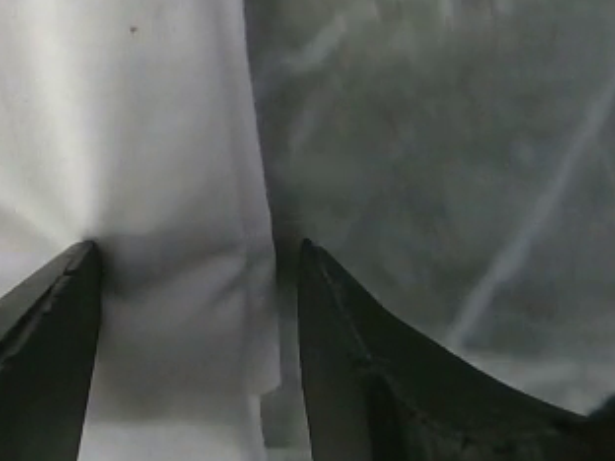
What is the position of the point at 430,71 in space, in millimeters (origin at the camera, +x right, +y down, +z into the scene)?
(21, -27, 135)

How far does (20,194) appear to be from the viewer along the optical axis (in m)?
0.146

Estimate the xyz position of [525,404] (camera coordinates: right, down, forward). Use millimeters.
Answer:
(21, 17, 80)

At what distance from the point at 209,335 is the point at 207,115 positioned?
1.81 inches

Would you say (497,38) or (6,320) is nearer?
(6,320)

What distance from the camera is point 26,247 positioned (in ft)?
0.499

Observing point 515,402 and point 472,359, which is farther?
point 472,359

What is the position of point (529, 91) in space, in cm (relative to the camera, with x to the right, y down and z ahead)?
(3.8, -2.4, 13.6)

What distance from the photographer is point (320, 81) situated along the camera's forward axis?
136mm

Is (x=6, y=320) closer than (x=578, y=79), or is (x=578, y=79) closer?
(x=6, y=320)

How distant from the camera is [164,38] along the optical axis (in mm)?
129

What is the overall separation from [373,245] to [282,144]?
0.087 ft

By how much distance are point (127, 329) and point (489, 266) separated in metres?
0.072

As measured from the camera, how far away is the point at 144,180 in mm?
140

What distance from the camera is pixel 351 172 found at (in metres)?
0.144

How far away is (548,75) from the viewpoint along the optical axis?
134 mm

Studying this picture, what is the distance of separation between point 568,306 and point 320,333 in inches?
2.36

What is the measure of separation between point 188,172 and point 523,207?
0.202ft

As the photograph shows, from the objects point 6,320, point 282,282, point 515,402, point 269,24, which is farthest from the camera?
point 282,282

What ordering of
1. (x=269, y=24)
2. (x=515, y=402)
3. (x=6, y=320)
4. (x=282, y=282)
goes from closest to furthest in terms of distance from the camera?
(x=515, y=402) → (x=6, y=320) → (x=269, y=24) → (x=282, y=282)

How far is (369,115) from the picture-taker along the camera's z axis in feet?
0.455

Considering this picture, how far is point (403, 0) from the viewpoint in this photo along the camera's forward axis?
12.9 centimetres

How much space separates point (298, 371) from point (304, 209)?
0.123ft
